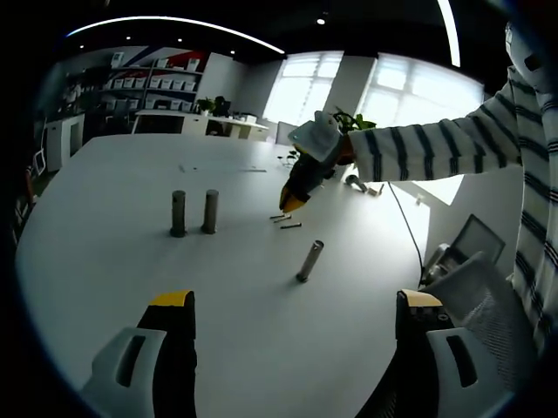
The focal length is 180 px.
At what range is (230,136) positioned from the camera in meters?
3.377

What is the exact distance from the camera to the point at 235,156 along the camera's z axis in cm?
68.6

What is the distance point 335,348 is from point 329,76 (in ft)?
12.179

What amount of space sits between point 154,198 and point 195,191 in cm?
9.5

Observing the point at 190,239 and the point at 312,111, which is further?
the point at 312,111

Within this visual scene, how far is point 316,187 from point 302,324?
0.743 feet

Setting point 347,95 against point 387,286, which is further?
point 347,95

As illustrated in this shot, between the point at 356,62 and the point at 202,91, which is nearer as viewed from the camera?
the point at 356,62

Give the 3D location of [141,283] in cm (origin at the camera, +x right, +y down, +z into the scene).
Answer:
(-16.8, 7.9, 14.3)

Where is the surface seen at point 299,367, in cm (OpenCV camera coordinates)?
(0.7, 15.0, 13.2)

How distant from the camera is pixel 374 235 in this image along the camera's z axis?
0.453 m

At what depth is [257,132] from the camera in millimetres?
3060

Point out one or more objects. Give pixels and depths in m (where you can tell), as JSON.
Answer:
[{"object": "pins", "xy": [210, 212], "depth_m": 0.248}, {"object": "lone pin", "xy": [309, 259], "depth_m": 0.225}, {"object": "striped sleeve", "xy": [436, 148], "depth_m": 0.241}, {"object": "chair", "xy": [475, 292]}]

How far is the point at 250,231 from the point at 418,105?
274.0cm

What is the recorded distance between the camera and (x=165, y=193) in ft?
1.008

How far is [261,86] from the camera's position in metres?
3.888

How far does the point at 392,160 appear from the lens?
28.4 centimetres

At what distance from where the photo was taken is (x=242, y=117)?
3.391 meters
